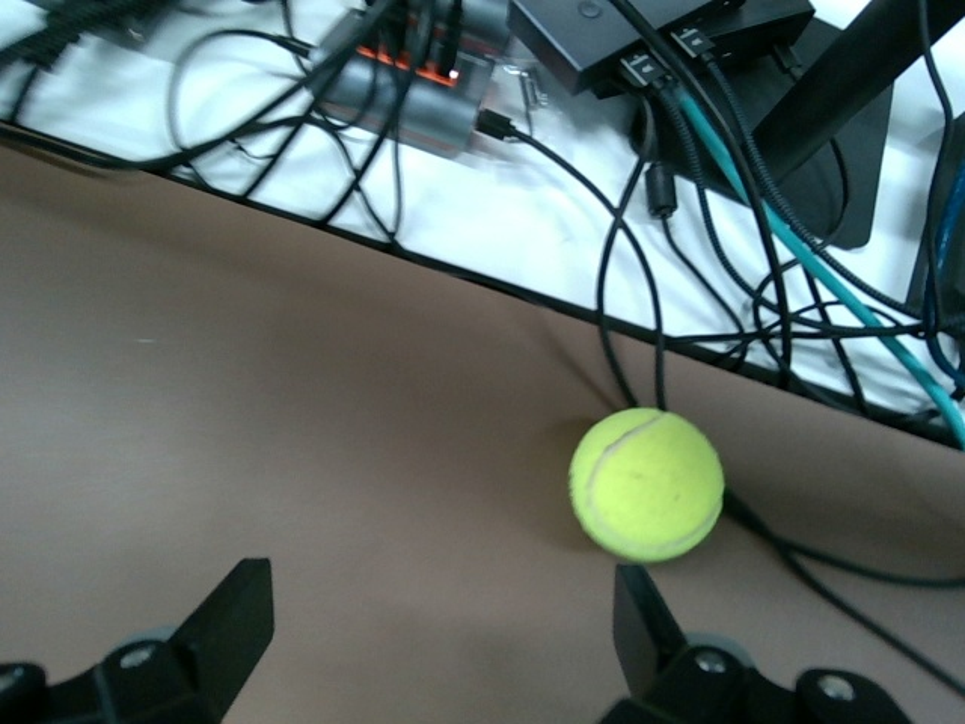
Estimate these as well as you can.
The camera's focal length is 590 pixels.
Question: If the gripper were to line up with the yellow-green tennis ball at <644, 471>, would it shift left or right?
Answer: Right!

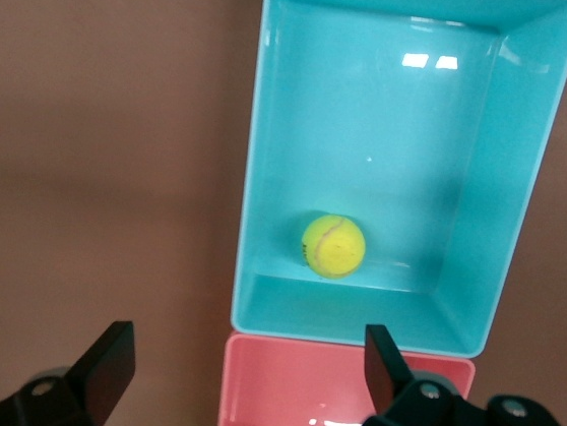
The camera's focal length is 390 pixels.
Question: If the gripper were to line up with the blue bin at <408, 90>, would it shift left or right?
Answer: Right!

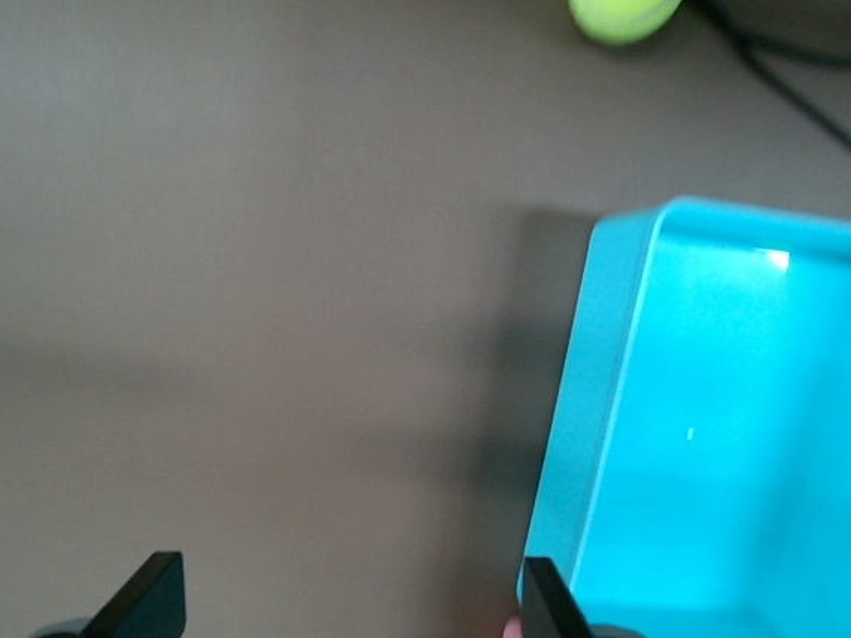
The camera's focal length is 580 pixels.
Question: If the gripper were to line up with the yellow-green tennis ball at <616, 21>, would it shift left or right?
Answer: Right!

